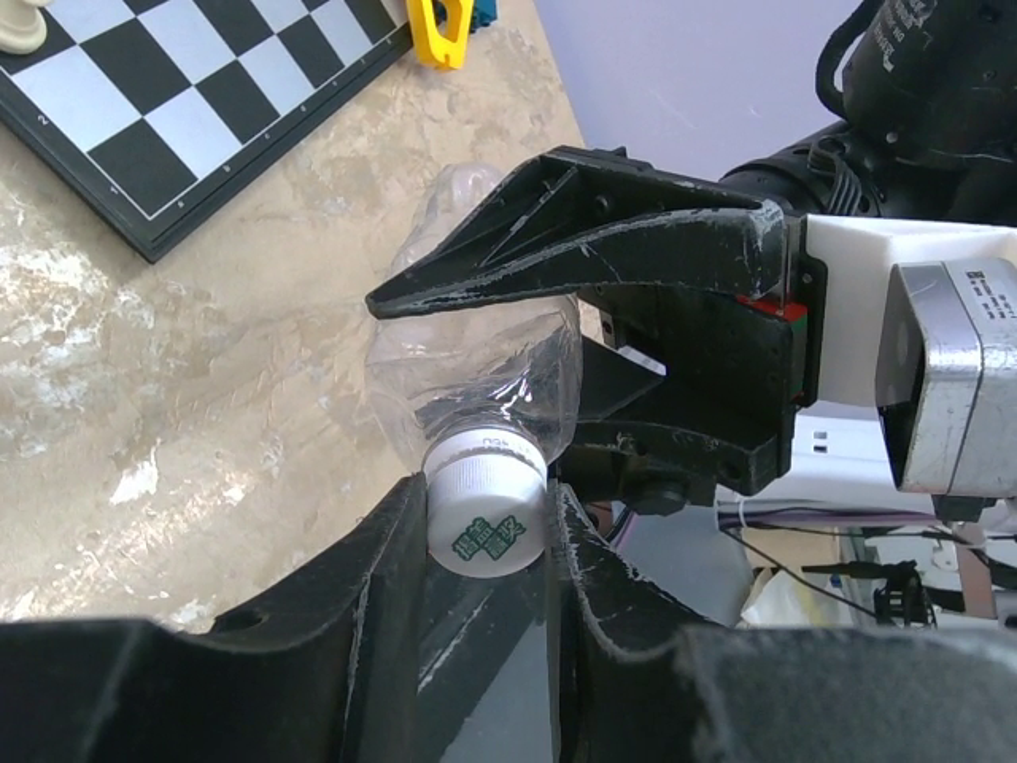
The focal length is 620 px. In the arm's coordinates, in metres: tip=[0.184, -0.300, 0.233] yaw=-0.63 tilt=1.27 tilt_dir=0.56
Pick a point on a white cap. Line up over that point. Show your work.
White cap: at (485, 476)
Going straight down, the gripper lands at: (129, 515)
Offset right in the picture ≈ -0.009 m (as if seen from straight overhead; perspective puts the point's pixel right of the landing spot)
Offset up in the picture ≈ 0.002 m
Picture right, in the arm's axes = (cos(yaw), sin(yaw)) = (cos(-0.63), sin(-0.63)) = (0.808, -0.589)
Picture up, in the arm's axes = (-sin(yaw), cos(yaw)) = (0.589, 0.808)
Move = offset right × picture right + offset up × picture up = -0.009 × (0.808, -0.589) + 0.002 × (0.589, 0.808) = (-0.006, 0.007) m
Target = tip + move = (0.184, -0.300) + (-0.006, 0.007) = (0.178, -0.293) m
Distance to move = √((-0.006)² + 0.007²) = 0.009 m
Lined up already (within 0.02 m)? 0.009 < 0.02, so yes
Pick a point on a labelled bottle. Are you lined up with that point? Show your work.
Labelled bottle: at (471, 388)
Going straight down, the gripper lands at: (129, 515)
Offset right in the picture ≈ 0.004 m
Offset up in the picture ≈ 0.027 m
Picture right, in the arm's axes = (cos(yaw), sin(yaw)) = (cos(-0.63), sin(-0.63)) = (0.808, -0.589)
Picture up, in the arm's axes = (-sin(yaw), cos(yaw)) = (0.589, 0.808)
Move = offset right × picture right + offset up × picture up = 0.004 × (0.808, -0.589) + 0.027 × (0.589, 0.808) = (0.019, 0.019) m
Target = tip + move = (0.184, -0.300) + (0.019, 0.019) = (0.203, -0.281) m
Distance to move = √(0.019² + 0.019²) = 0.027 m
Lined up (within 0.02 m)? 0.027 ≥ 0.02, so no
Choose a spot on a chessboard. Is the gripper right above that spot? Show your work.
Chessboard: at (156, 104)
Going straight down, the gripper lands at: (129, 515)
Offset right in the picture ≈ -0.025 m (as if seen from straight overhead; perspective puts the point's pixel right of the landing spot)
Offset up in the picture ≈ 0.194 m
Picture right, in the arm's axes = (cos(yaw), sin(yaw)) = (cos(-0.63), sin(-0.63)) = (0.808, -0.589)
Picture up, in the arm's axes = (-sin(yaw), cos(yaw)) = (0.589, 0.808)
Move = offset right × picture right + offset up × picture up = -0.025 × (0.808, -0.589) + 0.194 × (0.589, 0.808) = (0.094, 0.171) m
Target = tip + move = (0.184, -0.300) + (0.094, 0.171) = (0.278, -0.129) m
Distance to move = √(0.094² + 0.171²) = 0.195 m
Lined up (within 0.02 m)? 0.195 ≥ 0.02, so no
